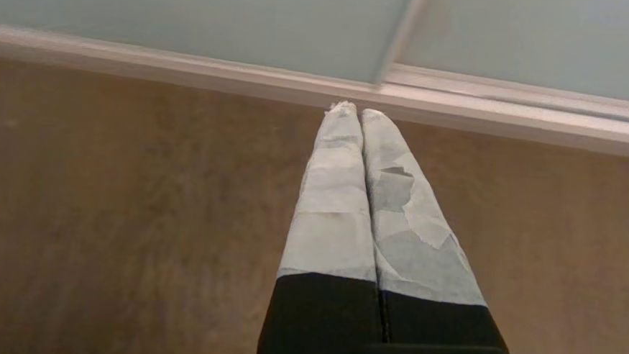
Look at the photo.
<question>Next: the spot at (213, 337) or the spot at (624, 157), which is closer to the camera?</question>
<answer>the spot at (213, 337)</answer>
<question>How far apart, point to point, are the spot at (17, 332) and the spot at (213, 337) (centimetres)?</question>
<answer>27 centimeters</answer>
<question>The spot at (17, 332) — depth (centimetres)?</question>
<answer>65 centimeters</answer>
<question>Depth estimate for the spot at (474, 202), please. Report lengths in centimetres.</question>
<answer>75 centimeters</answer>
